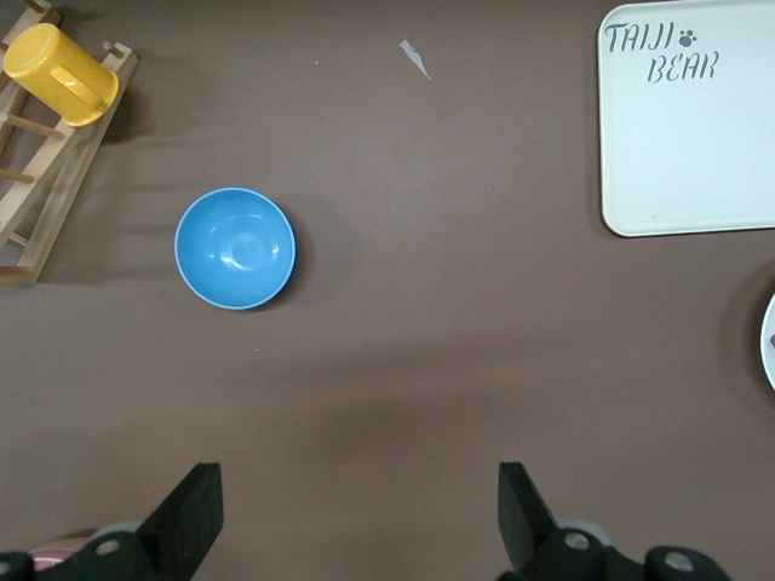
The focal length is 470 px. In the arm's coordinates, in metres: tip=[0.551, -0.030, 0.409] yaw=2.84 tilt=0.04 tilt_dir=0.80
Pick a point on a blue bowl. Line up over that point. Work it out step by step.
Blue bowl: at (235, 245)
Spot straight below the gripper: (389, 305)
Gap right in the picture ~ -0.179 m
Gap up in the picture ~ 0.078 m
Picture right, in the arm's axes = (cos(yaw), sin(yaw)) = (cos(2.84), sin(2.84)) = (-0.955, 0.297)
Picture up, in the arm's axes = (-sin(yaw), cos(yaw)) = (-0.297, -0.955)
Move = gap right * picture right + gap up * picture up = -0.179 * (-0.955, 0.297) + 0.078 * (-0.297, -0.955) = (0.148, -0.128) m
Target = tip + move = (0.551, -0.030) + (0.148, -0.128) = (0.699, -0.158) m
Length of the move = sqrt(0.148**2 + (-0.128)**2) = 0.196 m
Lined up before moving (within 0.02 m)? 0.196 >= 0.02, so no
